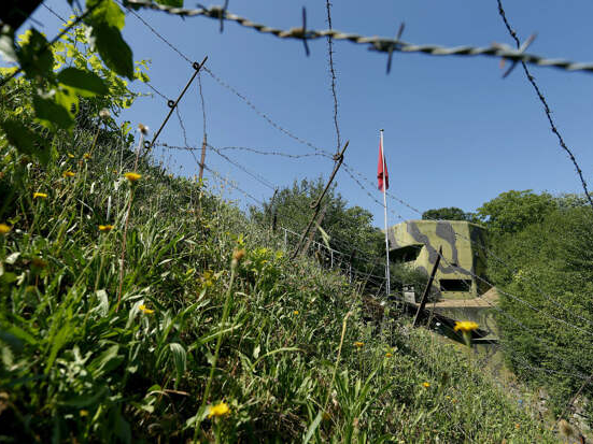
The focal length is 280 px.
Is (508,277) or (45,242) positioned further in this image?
(508,277)

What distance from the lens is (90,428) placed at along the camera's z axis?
2.51ft

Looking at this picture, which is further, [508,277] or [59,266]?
[508,277]

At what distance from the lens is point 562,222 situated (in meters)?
12.2

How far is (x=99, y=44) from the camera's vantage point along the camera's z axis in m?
0.61

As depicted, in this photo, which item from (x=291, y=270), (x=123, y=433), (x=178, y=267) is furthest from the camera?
(x=291, y=270)

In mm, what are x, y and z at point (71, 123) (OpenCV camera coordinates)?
(-569, -250, 697)

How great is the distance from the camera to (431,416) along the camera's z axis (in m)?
2.23

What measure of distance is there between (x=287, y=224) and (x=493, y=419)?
9450mm

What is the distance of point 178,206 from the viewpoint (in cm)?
293

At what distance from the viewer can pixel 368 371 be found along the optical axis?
2.29 m

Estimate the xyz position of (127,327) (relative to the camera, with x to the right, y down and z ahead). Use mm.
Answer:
(-633, 396, 1033)

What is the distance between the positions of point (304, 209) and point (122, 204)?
1243 cm

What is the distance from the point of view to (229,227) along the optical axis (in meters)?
3.36

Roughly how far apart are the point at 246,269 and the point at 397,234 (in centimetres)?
1964

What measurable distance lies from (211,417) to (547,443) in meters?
4.35

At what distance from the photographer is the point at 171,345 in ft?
3.40

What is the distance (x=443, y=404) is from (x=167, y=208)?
3.13 m

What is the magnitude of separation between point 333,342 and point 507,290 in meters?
14.6

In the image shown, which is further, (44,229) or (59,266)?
(44,229)

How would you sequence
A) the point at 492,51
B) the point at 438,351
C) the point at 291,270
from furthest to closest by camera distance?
the point at 438,351
the point at 291,270
the point at 492,51

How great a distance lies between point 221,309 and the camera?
1717 millimetres

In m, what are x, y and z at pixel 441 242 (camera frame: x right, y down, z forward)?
(9.94, 1.41, 18.93)
